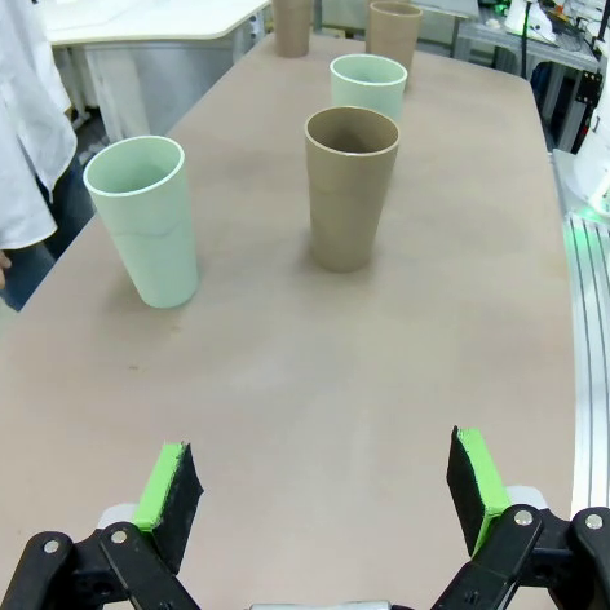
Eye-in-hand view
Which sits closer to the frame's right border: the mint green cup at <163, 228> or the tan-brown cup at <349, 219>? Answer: the tan-brown cup
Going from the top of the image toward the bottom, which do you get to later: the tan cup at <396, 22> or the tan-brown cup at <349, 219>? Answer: the tan-brown cup
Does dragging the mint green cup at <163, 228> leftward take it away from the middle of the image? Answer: yes
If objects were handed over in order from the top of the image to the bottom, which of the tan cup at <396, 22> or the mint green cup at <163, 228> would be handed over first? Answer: the tan cup
